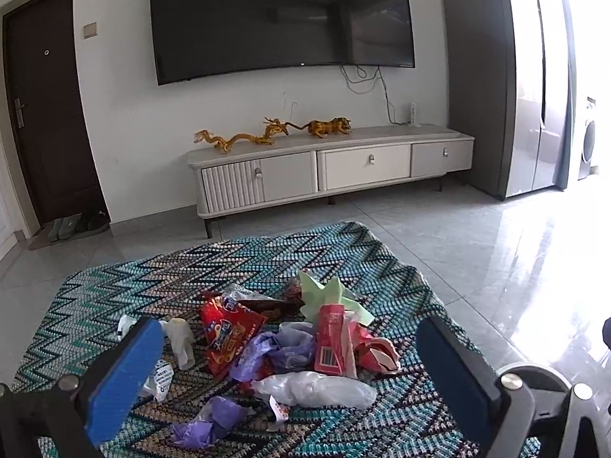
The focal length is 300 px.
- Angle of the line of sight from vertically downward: 60°
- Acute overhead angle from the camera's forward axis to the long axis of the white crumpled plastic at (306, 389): 74°
